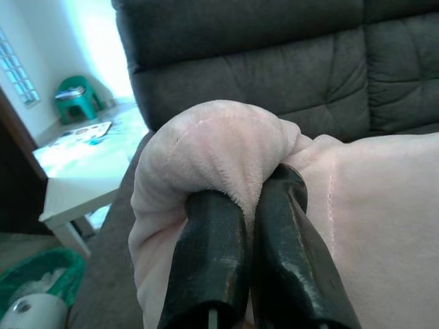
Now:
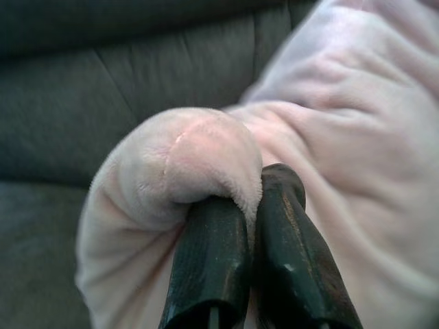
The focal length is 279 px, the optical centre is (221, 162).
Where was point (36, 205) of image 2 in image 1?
hidden
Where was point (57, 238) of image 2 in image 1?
hidden
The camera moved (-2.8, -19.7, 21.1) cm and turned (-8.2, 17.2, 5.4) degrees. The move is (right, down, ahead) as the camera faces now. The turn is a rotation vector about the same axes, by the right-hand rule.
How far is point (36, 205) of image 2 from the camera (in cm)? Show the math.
In image 1: hidden, so can't triangulate
Depth by eye ~ 46.0 cm
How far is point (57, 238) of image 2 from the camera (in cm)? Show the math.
In image 1: hidden, so can't triangulate
Depth by eye ~ 41.9 cm
